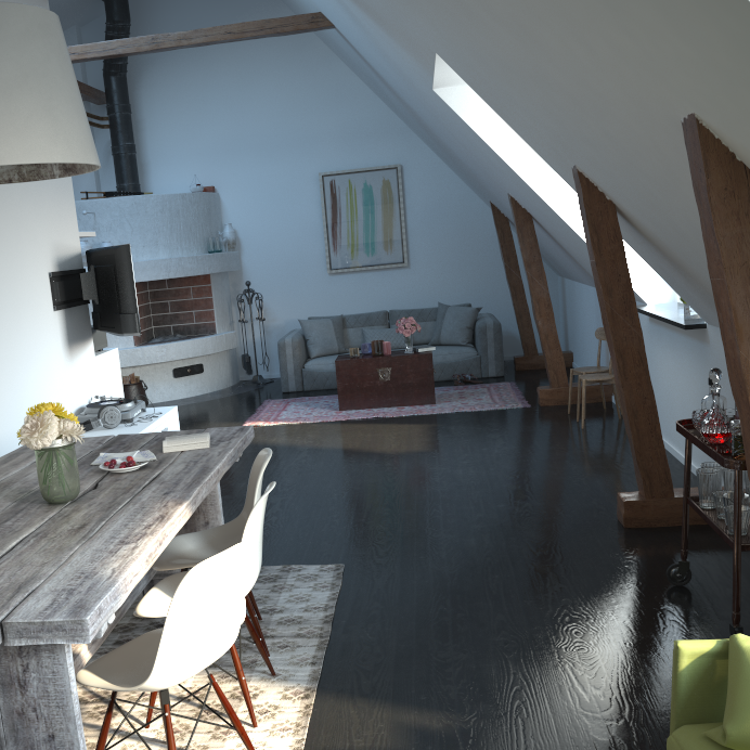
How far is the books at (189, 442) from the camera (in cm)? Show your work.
Edge pixels: (162, 444), (209, 439)
Real size ≈ 21.3 cm
Apparent size = √((209 − 162)² + (444 − 439)²) = 47 px
Focal length ≈ 960 px
Distance from the camera = focal length × real size ÷ apparent size = 960 × 21.3 ÷ 47 = 435.1 cm
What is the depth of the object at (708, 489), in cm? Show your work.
Edge pixels: (708, 462), (711, 510)
Real size ≈ 19.5 cm
Apparent size = √((711 − 708)² + (510 − 462)²) = 48 px
Distance from the camera = focal length × real size ÷ apparent size = 960 × 19.5 ÷ 48 = 390.0 cm
